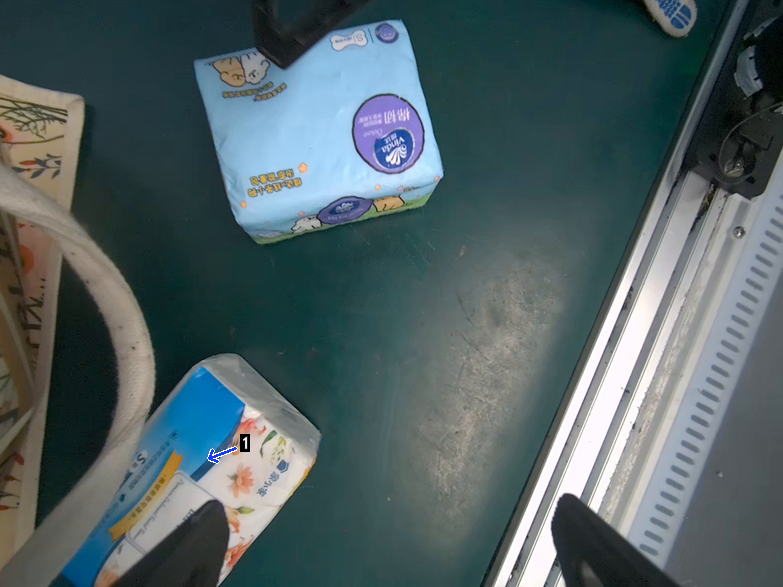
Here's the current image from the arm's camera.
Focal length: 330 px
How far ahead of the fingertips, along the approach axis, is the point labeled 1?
about 2.4 inches

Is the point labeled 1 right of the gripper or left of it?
left

